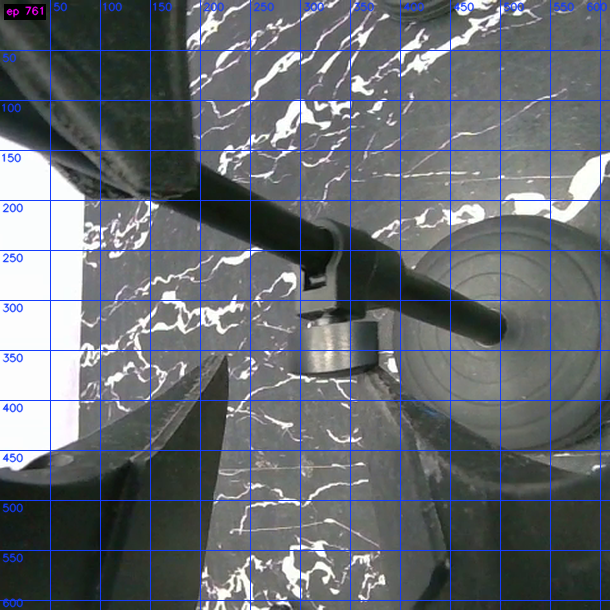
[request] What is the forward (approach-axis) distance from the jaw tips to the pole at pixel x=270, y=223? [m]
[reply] 0.007
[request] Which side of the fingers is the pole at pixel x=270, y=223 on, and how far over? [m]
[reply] left: 0.005
